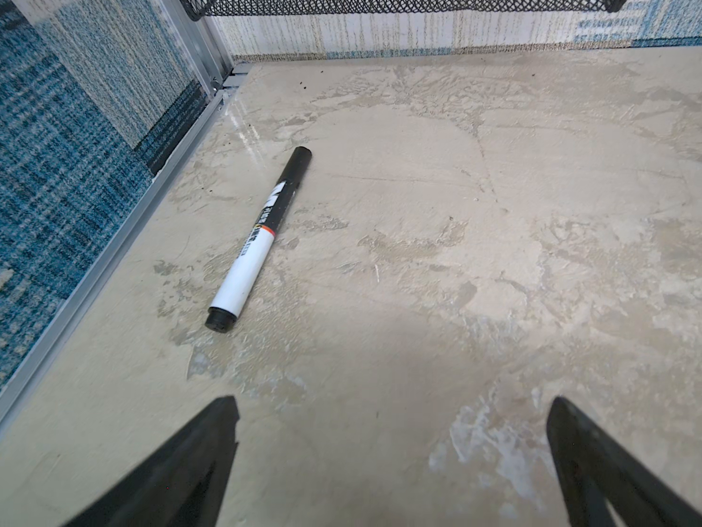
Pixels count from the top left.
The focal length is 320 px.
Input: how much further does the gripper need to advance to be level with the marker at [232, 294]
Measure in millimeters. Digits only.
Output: 92
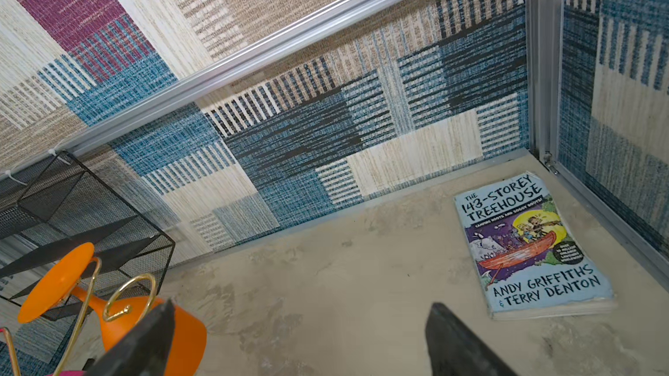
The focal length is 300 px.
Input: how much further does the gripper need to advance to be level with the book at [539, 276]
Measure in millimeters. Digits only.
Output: 212
